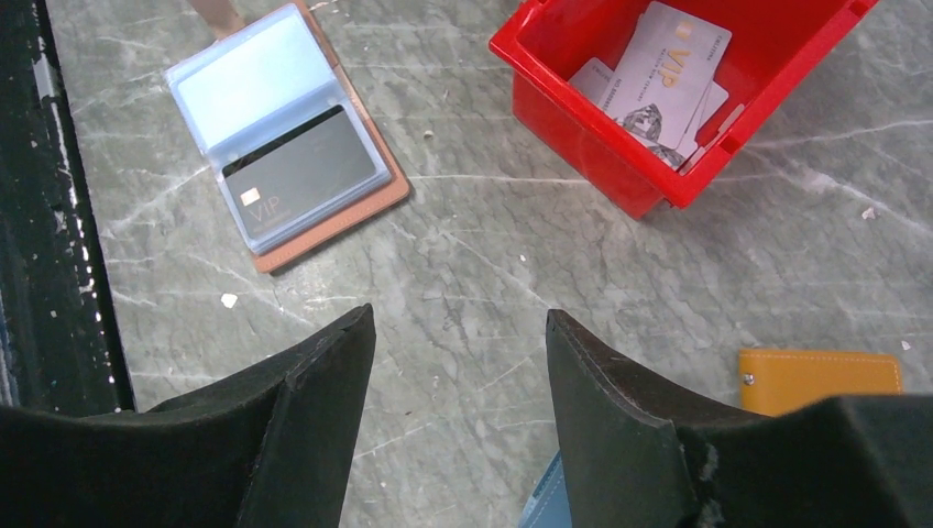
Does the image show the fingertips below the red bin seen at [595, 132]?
Yes.
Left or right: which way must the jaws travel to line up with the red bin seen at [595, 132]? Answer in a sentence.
To grasp the red bin seen at [595, 132], the jaws have to slide right.
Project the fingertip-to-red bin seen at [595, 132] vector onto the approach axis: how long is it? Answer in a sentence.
In the gripper's forward direction, the gap from the tips to the red bin seen at [595, 132] measures 102 millimetres.
